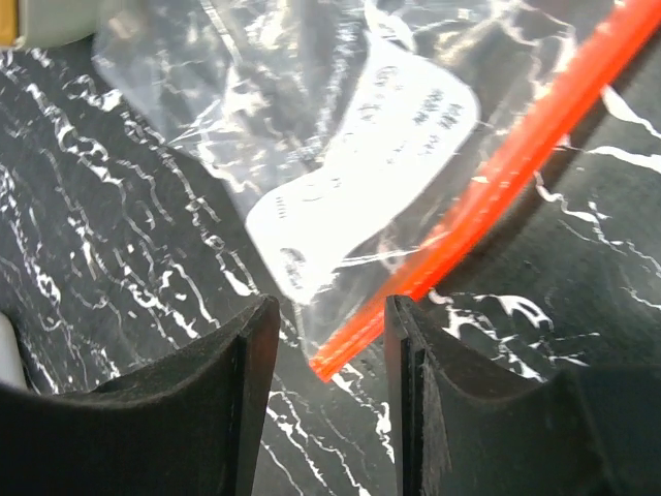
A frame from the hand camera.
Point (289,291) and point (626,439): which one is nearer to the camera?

point (626,439)

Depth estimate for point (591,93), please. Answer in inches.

about 6 in

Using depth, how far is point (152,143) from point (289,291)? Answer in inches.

about 8 in

